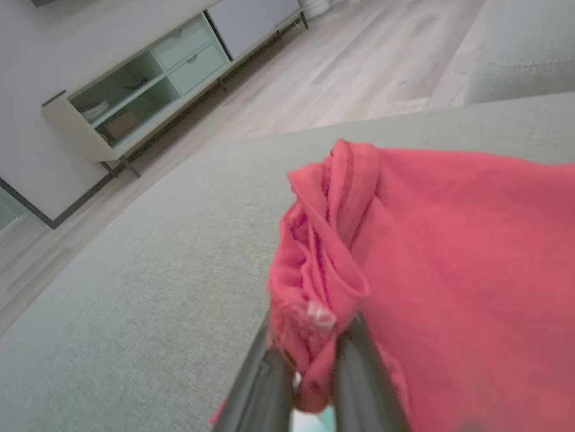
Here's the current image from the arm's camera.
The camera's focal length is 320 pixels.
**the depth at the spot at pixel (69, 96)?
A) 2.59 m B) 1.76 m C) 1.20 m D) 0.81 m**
B

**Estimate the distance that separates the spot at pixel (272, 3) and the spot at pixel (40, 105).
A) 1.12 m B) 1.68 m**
B

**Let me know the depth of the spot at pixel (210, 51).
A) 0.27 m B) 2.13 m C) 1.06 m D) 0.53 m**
B

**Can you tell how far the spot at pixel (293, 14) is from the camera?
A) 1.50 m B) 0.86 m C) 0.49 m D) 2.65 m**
D

